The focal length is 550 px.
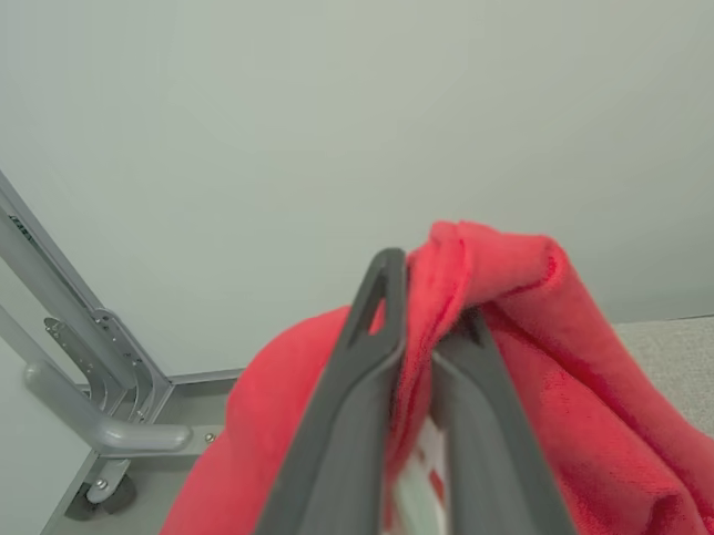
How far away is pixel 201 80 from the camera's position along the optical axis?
0.588 meters

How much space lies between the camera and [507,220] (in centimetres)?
63.0

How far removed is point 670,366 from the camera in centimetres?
32.1

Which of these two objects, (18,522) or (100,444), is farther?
(100,444)

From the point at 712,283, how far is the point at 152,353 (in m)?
0.822

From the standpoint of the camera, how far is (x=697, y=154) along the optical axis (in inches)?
21.14

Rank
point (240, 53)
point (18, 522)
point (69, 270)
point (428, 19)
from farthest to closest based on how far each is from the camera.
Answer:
point (69, 270) → point (18, 522) → point (240, 53) → point (428, 19)

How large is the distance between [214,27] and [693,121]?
49.5 cm

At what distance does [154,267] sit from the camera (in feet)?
2.567

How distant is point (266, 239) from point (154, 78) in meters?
0.232

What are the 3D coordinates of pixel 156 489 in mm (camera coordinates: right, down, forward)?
(-303, 337, 863)

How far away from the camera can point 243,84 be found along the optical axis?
58.3cm

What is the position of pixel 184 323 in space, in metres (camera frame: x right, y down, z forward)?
(-0.260, 0.085, 0.850)

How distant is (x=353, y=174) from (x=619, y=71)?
0.985ft

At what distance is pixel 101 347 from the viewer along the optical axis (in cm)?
87.9

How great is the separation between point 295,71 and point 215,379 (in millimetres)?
557

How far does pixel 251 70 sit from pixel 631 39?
38.0cm

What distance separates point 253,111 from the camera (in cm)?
60.1

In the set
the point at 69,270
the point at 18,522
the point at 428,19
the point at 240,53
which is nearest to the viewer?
the point at 428,19

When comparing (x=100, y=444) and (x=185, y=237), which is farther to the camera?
(x=100, y=444)

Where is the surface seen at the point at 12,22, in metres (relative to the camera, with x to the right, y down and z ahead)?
(-0.368, -0.263, 0.584)

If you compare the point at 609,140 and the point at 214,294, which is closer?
the point at 609,140

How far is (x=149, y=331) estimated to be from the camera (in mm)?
875
